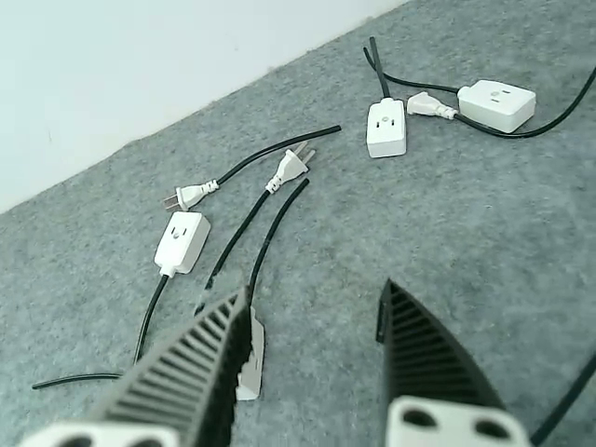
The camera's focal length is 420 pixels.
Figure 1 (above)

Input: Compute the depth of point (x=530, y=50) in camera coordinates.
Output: 36.9 cm
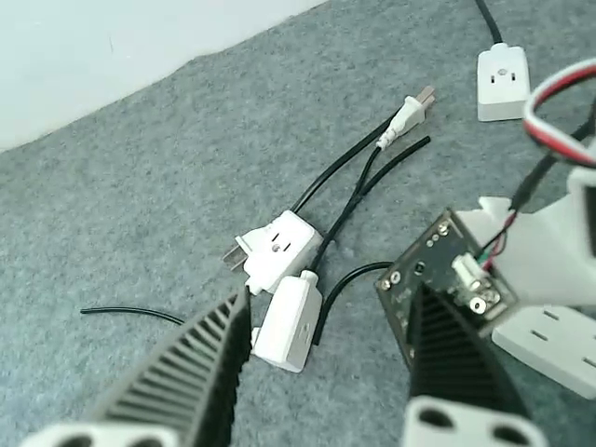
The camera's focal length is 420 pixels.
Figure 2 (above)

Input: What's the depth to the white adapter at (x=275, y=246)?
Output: 26.8 cm
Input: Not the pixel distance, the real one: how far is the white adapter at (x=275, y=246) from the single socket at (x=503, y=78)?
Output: 18.1 cm
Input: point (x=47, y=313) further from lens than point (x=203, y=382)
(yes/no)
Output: Yes
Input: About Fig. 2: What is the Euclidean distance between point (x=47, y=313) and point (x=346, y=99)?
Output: 29.5 cm
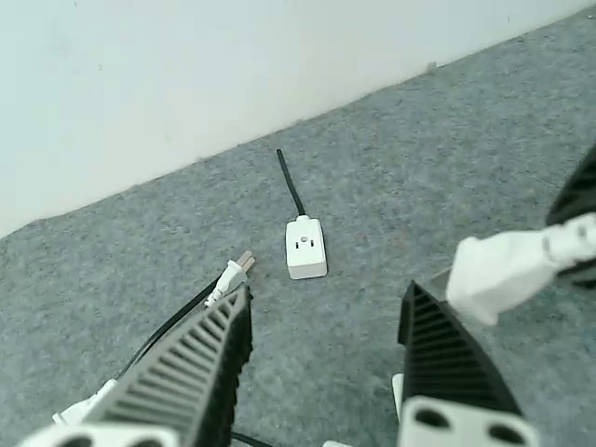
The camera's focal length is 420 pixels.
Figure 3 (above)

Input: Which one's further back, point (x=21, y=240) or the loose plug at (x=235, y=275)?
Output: Point (x=21, y=240)
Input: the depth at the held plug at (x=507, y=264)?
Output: 11.1 cm
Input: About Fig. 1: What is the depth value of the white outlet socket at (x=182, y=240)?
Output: 34.0 cm
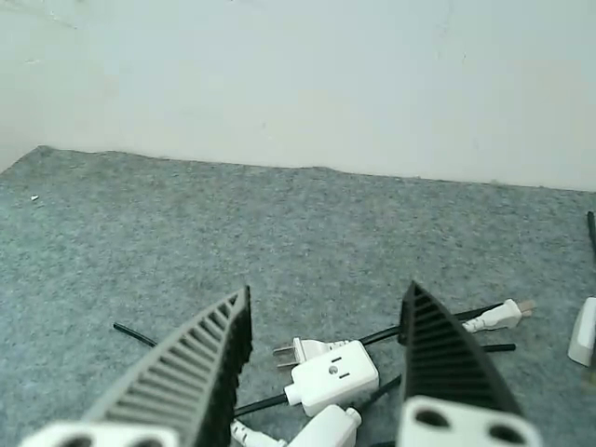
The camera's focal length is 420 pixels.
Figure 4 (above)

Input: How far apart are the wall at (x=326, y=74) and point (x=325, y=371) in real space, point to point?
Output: 28.6 cm
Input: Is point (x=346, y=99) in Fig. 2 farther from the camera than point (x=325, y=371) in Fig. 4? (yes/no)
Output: Yes
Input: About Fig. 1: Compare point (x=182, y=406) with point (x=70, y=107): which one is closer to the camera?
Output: Point (x=182, y=406)
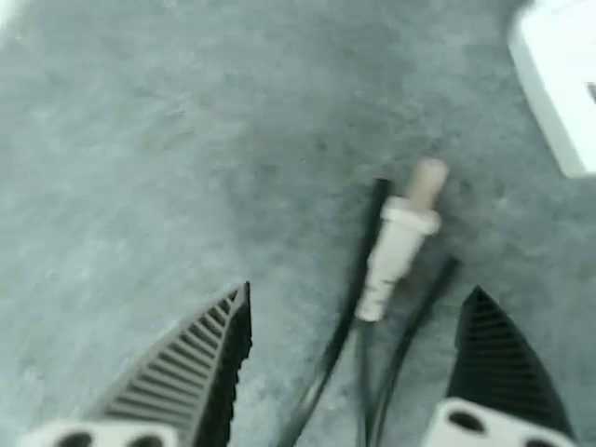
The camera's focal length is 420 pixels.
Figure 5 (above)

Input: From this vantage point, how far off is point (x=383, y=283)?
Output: 13.3 cm
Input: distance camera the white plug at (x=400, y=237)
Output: 12.4 cm
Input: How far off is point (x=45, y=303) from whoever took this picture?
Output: 18.7 cm
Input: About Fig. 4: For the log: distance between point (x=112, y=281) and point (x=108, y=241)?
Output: 5.6 cm
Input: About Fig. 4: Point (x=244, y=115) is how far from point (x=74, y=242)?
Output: 21.5 cm
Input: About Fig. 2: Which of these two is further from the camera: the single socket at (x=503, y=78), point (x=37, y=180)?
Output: Point (x=37, y=180)
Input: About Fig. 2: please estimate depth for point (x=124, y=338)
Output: 29.9 cm
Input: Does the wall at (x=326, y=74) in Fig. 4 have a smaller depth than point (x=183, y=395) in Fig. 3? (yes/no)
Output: No
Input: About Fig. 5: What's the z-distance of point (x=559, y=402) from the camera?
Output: 7.8 cm
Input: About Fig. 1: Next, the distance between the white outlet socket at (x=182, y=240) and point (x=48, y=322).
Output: 14.0 cm
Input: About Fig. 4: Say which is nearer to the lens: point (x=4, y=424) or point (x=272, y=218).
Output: Point (x=4, y=424)
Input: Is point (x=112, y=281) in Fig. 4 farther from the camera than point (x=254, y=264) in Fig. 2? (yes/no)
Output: Yes
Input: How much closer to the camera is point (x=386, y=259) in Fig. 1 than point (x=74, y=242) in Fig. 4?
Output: 10.6 cm
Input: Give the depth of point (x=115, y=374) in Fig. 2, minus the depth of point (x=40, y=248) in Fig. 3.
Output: -12.5 cm
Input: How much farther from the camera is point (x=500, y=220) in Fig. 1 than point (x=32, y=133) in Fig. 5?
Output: 8.9 cm
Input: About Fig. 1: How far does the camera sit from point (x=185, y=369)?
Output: 9.1 cm
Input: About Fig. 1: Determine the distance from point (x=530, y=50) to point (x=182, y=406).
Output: 41.1 cm
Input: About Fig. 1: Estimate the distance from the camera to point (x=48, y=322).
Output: 36.0 cm
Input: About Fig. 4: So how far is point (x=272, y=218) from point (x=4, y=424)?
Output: 25.7 cm
